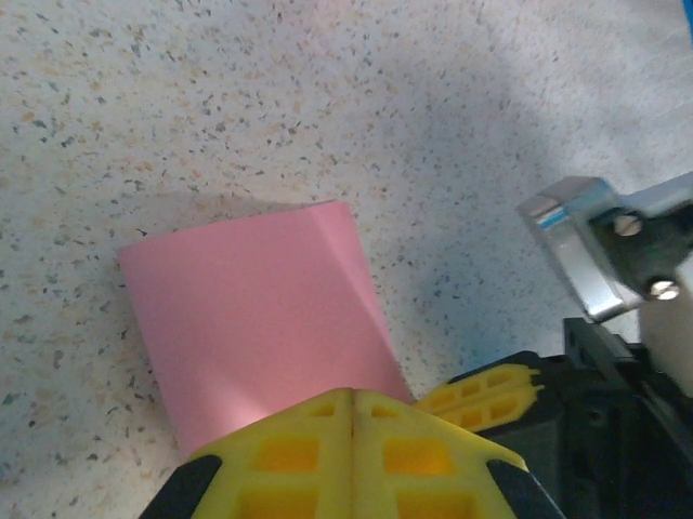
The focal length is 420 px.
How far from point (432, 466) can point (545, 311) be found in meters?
0.20

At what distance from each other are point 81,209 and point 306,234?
7.6 centimetres

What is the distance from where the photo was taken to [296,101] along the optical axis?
172 mm

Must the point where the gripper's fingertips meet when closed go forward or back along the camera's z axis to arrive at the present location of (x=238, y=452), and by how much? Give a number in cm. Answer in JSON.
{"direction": "back", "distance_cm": 2.7}

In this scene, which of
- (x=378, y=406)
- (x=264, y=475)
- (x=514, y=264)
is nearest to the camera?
(x=264, y=475)

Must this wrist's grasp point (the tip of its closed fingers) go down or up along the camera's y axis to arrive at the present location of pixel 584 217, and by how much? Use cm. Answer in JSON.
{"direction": "up", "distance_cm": 4.6}

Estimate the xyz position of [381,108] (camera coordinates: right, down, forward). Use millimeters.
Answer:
(17, -71, 198)

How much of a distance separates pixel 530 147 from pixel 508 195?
0.04m

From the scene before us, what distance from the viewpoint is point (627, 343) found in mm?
160

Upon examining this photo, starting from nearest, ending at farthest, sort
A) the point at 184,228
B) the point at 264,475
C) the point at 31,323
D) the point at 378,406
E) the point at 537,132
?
1. the point at 264,475
2. the point at 378,406
3. the point at 31,323
4. the point at 184,228
5. the point at 537,132

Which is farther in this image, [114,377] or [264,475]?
[114,377]

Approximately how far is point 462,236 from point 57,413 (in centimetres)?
18.0

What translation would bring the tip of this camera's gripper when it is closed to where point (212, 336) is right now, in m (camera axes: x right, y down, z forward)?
(-0.046, -0.008, 0.046)

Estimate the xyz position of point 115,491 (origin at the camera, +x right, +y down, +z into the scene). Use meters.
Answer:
(-0.066, 0.067, 0.119)

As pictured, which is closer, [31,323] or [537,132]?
[31,323]

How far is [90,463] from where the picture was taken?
11.7 cm

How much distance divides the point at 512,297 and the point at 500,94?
0.402 ft

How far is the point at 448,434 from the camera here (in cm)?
7.1

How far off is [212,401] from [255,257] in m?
0.05

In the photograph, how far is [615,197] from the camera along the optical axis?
114mm

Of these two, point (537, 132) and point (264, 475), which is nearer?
point (264, 475)

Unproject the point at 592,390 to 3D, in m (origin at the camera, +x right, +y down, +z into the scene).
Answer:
(0.076, 0.041, 0.128)

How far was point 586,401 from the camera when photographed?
12.6cm

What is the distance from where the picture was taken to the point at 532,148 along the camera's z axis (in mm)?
262

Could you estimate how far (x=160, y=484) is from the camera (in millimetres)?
126

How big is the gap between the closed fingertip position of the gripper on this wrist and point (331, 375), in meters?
0.07

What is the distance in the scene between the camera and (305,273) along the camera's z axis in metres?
0.16
